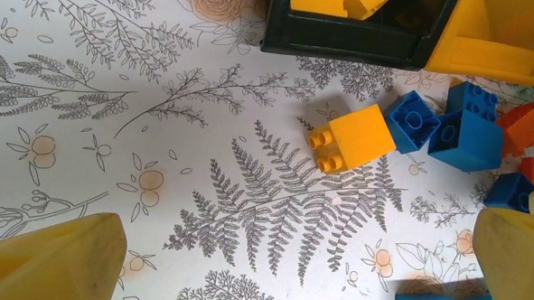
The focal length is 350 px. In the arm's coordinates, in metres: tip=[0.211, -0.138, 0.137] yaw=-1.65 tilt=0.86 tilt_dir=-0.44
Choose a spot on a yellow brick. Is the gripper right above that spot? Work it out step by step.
Yellow brick: at (357, 138)
Going straight down, the gripper lands at: (219, 224)
Gap right in the image ≈ 0.075 m
Gap up in the image ≈ 0.049 m
Image right, in the arm's axes = (cos(yaw), sin(yaw)) = (cos(-1.65), sin(-1.65)) = (-0.079, -0.997)
Image up, in the arm's axes = (-sin(yaw), cos(yaw)) = (0.997, -0.079)
Move = gap right × image right + gap up × image up = 0.075 × (-0.079, -0.997) + 0.049 × (0.997, -0.079) = (0.043, -0.079) m
New position = tip + move = (0.211, -0.138) + (0.043, -0.079) = (0.254, -0.217) m
Distance to move = √(0.043² + (-0.079)²) = 0.090 m
Lined up (within 0.02 m)? 0.090 ≥ 0.02, so no
